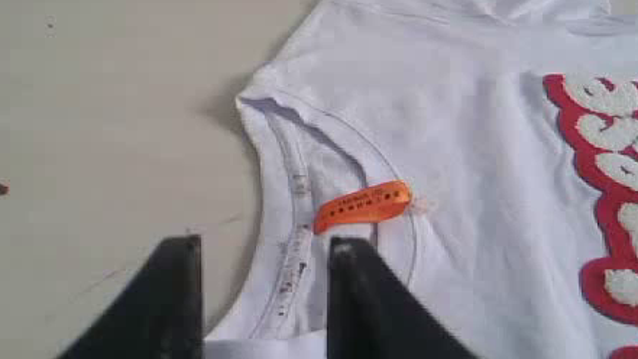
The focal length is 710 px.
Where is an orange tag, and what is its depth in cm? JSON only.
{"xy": [382, 201], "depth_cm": 35.3}
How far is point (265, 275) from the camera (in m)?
0.334
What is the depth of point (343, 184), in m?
0.383
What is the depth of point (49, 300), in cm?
32.2
